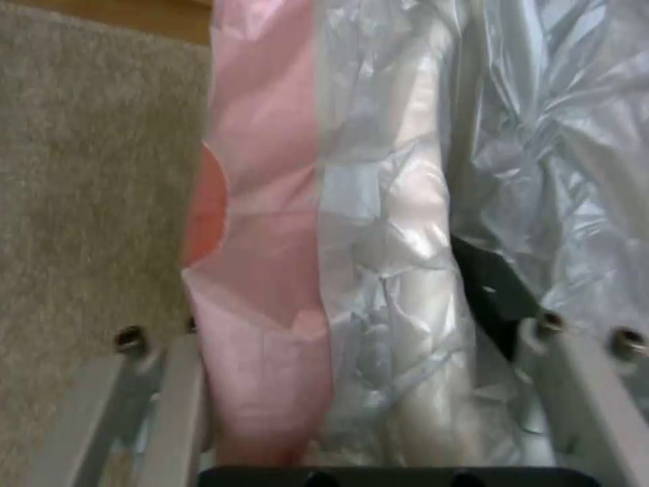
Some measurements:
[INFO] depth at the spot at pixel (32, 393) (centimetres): 25.7
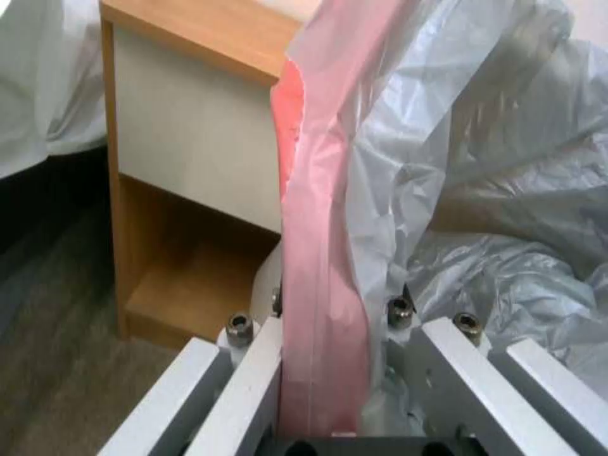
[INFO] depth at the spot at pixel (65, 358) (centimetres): 51.1
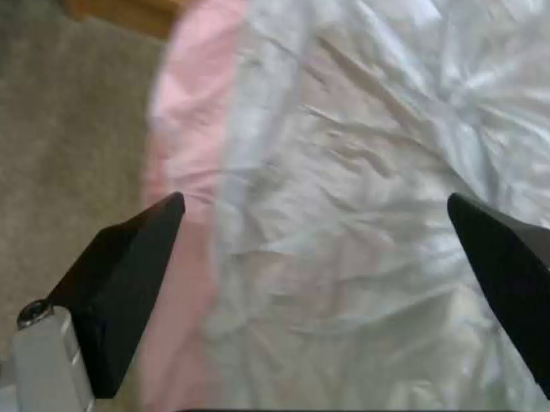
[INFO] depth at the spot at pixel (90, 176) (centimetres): 37.6
